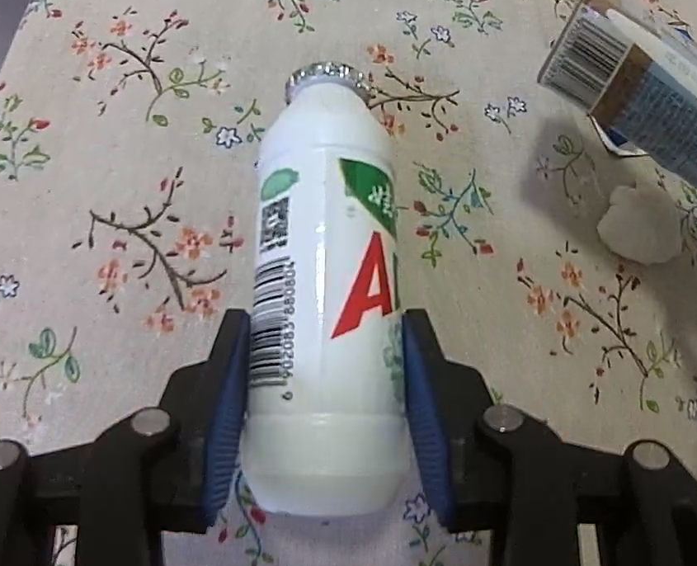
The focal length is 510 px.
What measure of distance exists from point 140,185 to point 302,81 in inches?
2.77

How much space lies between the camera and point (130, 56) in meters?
0.18

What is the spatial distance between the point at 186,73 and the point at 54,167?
0.06 metres

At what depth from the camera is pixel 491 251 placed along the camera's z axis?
17.9cm

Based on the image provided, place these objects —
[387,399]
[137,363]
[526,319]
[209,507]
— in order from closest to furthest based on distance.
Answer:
1. [209,507]
2. [387,399]
3. [137,363]
4. [526,319]

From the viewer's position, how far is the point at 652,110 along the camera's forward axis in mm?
130

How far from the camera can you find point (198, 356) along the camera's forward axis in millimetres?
150

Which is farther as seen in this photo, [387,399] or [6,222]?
[6,222]

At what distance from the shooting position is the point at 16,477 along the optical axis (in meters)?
0.06

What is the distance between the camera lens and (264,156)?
0.13 metres

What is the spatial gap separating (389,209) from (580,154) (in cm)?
12.8

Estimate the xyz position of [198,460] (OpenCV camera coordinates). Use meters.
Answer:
(-0.023, 0.029, 0.075)

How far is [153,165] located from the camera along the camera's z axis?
6.58 inches

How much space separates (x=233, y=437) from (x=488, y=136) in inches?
6.14

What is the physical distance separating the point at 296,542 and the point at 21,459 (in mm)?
94

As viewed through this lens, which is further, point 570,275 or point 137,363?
point 570,275

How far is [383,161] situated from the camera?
4.80 inches

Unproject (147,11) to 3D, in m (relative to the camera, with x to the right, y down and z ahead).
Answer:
(-0.091, -0.119, 0.190)

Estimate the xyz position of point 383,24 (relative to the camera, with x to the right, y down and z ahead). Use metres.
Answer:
(0.017, -0.114, 0.204)

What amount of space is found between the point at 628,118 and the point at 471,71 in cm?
8.7

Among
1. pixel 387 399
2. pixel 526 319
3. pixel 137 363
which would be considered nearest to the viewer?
pixel 387 399

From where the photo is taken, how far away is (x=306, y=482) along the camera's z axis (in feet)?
0.32

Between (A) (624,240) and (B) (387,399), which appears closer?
(B) (387,399)
